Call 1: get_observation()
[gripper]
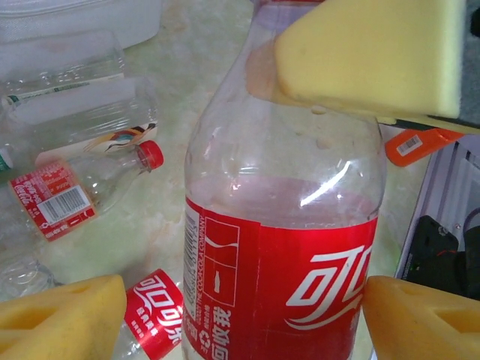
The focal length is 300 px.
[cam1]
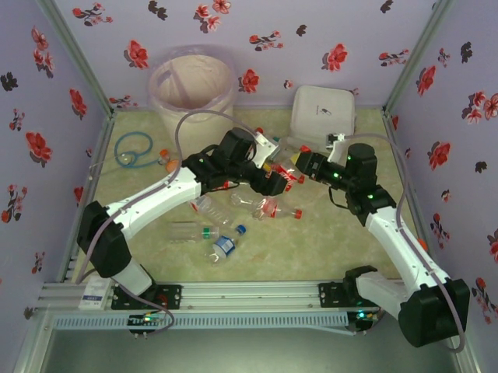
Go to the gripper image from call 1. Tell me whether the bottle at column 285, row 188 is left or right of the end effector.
To center on the bottle at column 285, row 188, the arm must translate right.
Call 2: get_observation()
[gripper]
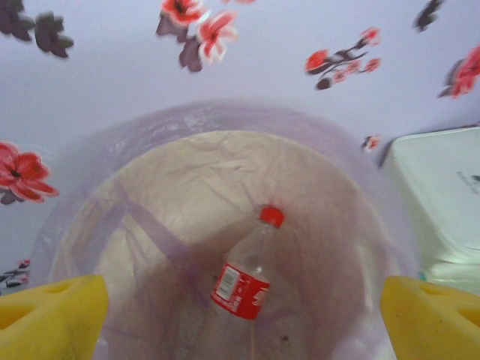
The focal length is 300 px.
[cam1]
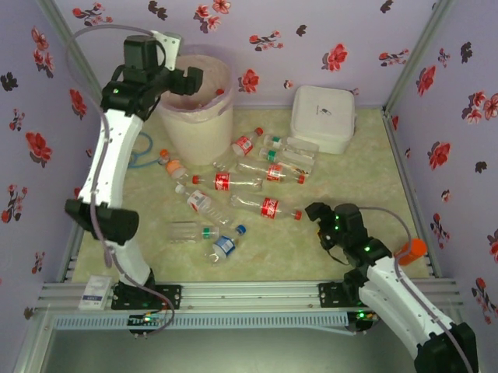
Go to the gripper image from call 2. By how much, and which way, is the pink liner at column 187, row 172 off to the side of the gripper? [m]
Taken left-right from the claw, the pink liner at column 187, row 172 is located 0.064 m to the left.
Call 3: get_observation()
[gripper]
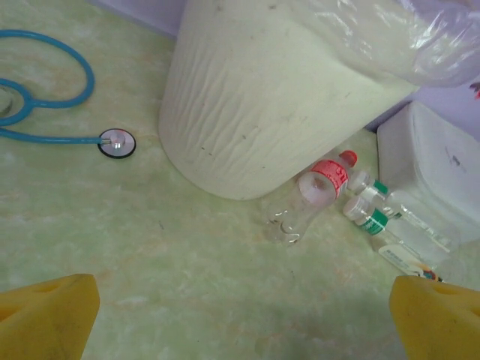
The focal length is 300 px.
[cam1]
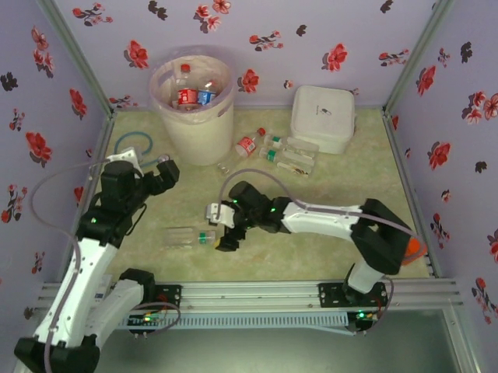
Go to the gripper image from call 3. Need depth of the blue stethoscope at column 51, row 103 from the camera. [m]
The estimated depth of the blue stethoscope at column 51, row 103 from the camera is 0.355 m.
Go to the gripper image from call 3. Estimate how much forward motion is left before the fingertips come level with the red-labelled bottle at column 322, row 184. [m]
The red-labelled bottle at column 322, row 184 lies ahead of the gripper tips, along the gripper axis, by 0.316 m.
